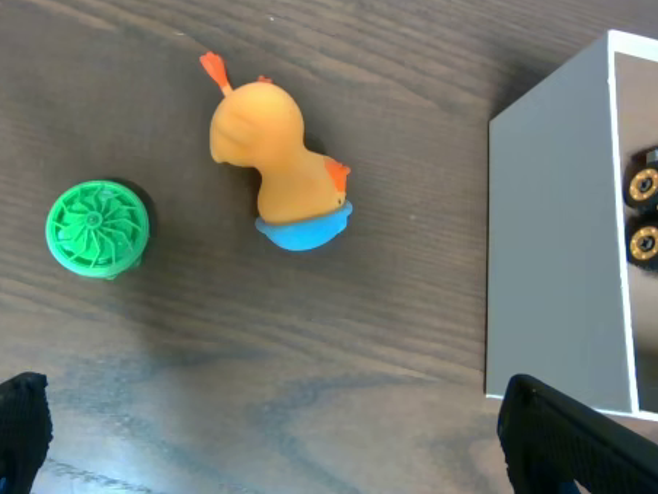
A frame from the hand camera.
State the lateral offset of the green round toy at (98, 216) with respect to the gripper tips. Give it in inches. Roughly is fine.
About 3 inches to the left, I think.

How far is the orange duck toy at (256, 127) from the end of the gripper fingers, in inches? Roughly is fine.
Distance is 7 inches.

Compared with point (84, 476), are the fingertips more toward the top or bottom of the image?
The fingertips are nearer the top of the image than point (84, 476).

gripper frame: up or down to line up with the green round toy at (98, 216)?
Go down.

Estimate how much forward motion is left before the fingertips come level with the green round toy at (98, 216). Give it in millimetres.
Close to 152 millimetres.

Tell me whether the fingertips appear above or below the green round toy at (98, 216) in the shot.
The fingertips appear below the green round toy at (98, 216) in the shot.

